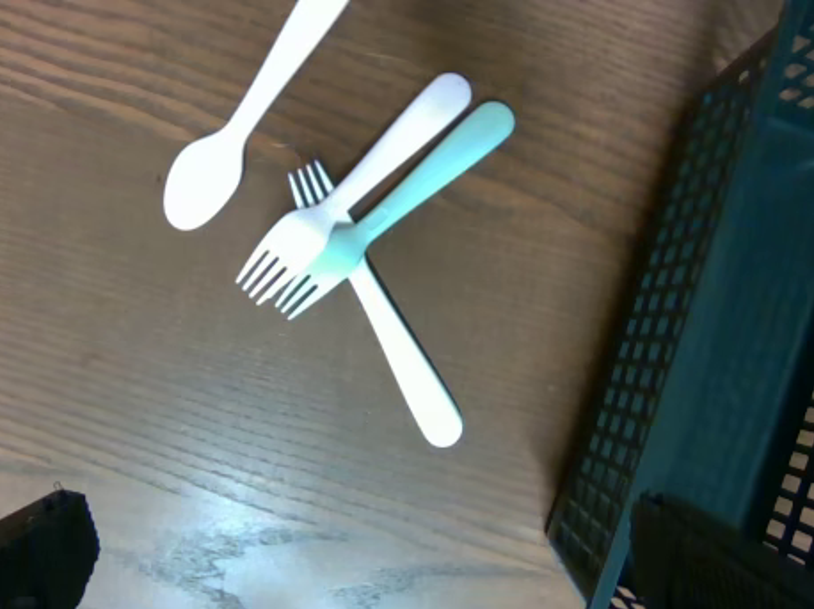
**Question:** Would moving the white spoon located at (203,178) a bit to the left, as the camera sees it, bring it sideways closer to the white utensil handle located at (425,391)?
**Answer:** no

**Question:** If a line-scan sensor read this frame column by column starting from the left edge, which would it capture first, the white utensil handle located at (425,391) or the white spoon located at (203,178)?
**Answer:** the white spoon

